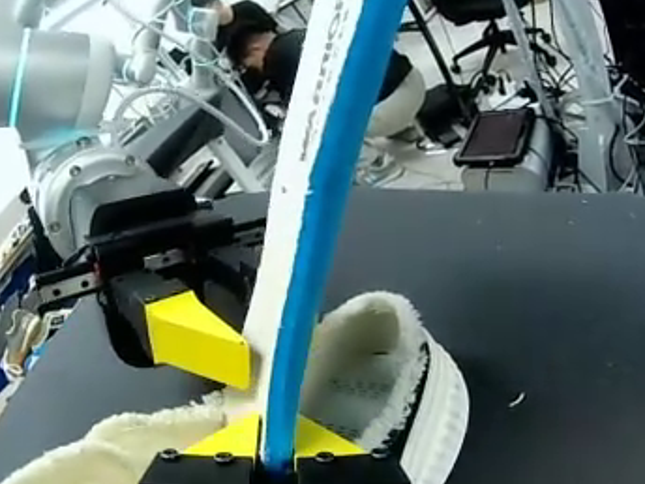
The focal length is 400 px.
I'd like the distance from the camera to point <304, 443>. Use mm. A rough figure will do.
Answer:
Approx. 92 mm.
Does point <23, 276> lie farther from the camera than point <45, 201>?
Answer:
Yes.
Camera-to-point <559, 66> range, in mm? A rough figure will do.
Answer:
Approx. 1782 mm.
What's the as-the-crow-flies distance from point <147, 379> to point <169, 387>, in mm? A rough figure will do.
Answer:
Approx. 38 mm.
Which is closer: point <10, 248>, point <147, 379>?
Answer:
Point <147, 379>.
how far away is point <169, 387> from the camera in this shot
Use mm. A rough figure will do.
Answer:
Approx. 273 mm.
